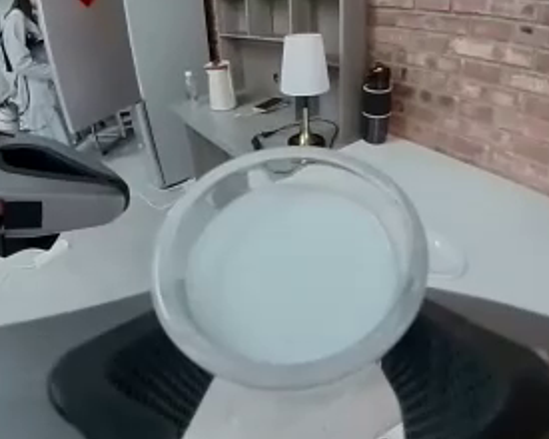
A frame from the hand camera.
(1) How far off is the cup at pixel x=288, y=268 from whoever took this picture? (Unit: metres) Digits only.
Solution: 0.067
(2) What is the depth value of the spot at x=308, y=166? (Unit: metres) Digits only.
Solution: 0.080
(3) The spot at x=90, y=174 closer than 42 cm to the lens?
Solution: yes
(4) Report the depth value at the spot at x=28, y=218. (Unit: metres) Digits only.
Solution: 0.156
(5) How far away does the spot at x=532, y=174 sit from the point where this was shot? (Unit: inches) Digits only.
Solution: 25.7
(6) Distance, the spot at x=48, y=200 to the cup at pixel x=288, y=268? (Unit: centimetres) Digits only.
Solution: 16.2
